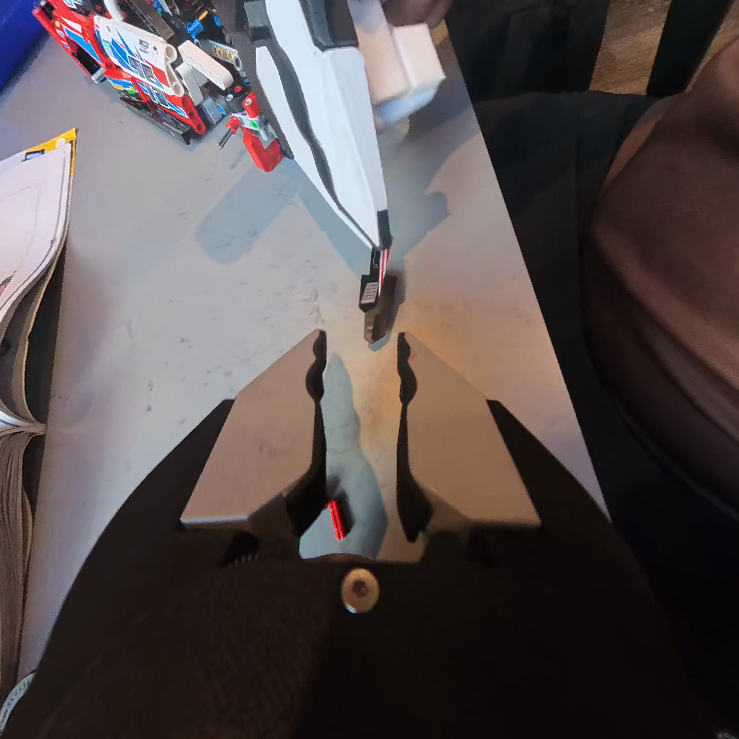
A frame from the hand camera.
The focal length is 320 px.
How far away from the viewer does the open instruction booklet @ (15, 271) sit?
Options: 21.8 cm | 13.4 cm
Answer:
21.8 cm
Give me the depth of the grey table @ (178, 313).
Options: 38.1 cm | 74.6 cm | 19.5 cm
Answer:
19.5 cm
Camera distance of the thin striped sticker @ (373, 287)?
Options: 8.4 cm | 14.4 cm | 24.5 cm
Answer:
14.4 cm
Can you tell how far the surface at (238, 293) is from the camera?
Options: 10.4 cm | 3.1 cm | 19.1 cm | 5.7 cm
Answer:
19.1 cm
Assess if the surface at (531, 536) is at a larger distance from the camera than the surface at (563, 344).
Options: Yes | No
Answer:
No
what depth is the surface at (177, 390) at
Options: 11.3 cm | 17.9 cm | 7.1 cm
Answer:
17.9 cm
